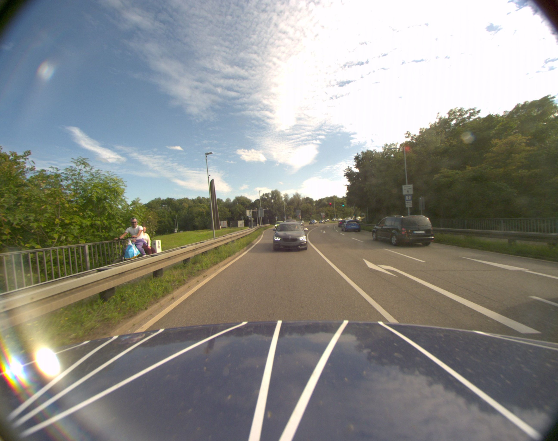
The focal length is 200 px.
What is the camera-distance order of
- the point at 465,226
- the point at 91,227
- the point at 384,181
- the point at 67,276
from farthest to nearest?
the point at 384,181 > the point at 465,226 > the point at 91,227 > the point at 67,276

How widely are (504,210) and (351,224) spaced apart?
1152cm

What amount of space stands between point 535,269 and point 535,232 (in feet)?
25.8

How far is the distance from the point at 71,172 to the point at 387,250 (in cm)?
1304

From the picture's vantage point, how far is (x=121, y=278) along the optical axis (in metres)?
3.32

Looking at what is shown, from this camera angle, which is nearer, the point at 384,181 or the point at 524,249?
the point at 524,249

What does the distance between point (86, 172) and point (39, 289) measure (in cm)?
384

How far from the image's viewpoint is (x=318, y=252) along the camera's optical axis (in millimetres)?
9796

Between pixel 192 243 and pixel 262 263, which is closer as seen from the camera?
pixel 262 263

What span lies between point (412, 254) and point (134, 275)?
32.3ft

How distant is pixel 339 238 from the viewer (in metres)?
16.5

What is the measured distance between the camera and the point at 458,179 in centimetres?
1378

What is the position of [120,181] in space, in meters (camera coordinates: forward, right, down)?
(6.96, -5.67, -1.46)

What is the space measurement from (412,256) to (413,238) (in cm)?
152

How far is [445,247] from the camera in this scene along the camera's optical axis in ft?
33.2

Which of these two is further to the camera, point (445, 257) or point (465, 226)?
point (465, 226)

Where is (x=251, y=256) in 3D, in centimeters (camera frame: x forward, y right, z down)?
(914, -132, 156)

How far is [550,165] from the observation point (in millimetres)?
11995

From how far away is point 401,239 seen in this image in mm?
9895

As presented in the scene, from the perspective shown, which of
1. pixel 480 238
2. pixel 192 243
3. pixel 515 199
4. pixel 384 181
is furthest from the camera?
pixel 384 181

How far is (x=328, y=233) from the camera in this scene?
2183cm

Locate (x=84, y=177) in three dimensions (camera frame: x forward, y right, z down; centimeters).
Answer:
(674, -673, -157)

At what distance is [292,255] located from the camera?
9.14 m
